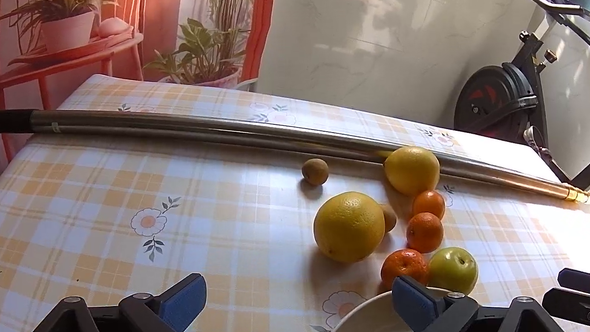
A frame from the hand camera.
Operator: Is the list [the large yellow citrus seen at (349,226), the metal pole seen at (176,125)] already sorted by image x from largest to smallest, with x growing rightward?
Robot: yes
Operator: Suppose an object were set at the exact midpoint of the metal pole seen at (176,125) and the large yellow citrus seen at (349,226). Would it show up right of the metal pole seen at (176,125) in the image?
Robot: yes
Operator: Reading the photo row by row from the top, which of the large yellow citrus seen at (349,226) or the metal pole seen at (176,125) would you reach first?
Robot: the metal pole
Operator: Cropping in from just one edge, from which edge, bottom or top, would the large yellow citrus seen at (349,226) survive longer than the metal pole seen at (176,125)?
Robot: top
